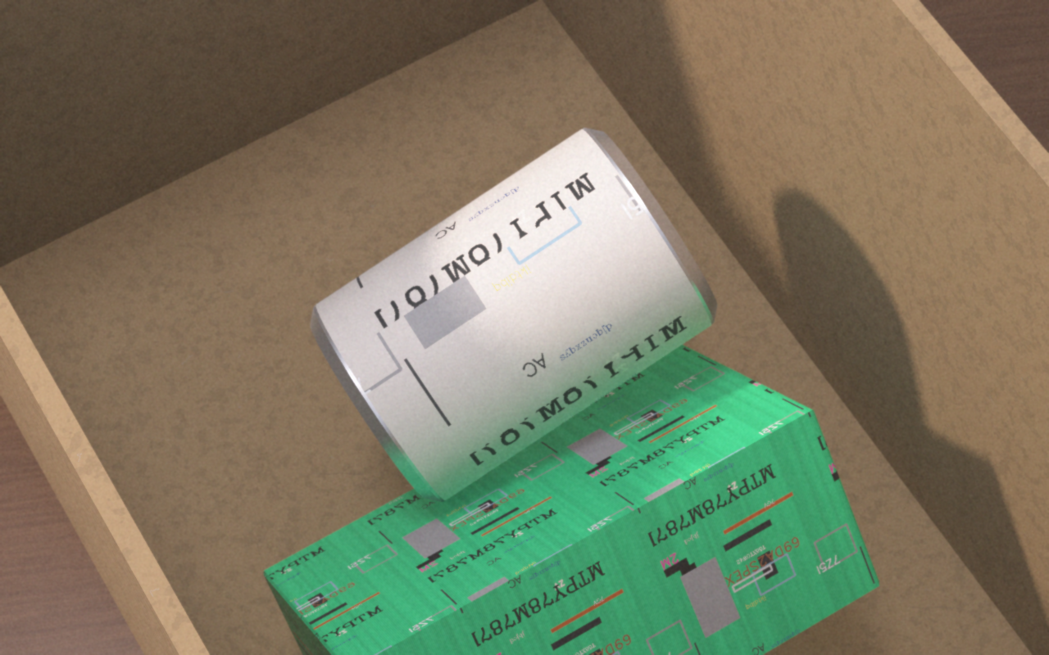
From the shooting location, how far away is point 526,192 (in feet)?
2.325

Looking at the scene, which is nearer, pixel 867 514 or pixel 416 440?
pixel 416 440

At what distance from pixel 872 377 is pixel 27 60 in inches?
11.86

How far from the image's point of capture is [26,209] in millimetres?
831

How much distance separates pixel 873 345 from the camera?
769 mm

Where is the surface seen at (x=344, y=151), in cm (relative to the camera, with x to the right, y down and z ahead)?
(-6.8, -6.6, 87.3)

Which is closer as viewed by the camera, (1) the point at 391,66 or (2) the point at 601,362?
(2) the point at 601,362

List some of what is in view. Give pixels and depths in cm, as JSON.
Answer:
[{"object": "can", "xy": [513, 314], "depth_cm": 69.5}]

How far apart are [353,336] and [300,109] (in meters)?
0.196

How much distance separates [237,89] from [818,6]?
25.0 cm

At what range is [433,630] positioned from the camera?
2.180 ft

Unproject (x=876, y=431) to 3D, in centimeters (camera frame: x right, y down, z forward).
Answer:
(12.2, 3.6, 80.4)

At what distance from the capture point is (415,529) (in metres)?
0.727

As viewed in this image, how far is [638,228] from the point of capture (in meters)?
0.695

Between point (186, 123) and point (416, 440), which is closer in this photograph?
point (416, 440)

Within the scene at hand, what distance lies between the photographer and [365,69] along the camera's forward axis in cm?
87.8

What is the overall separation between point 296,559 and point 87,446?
176 millimetres

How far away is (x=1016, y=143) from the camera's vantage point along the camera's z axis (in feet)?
2.014
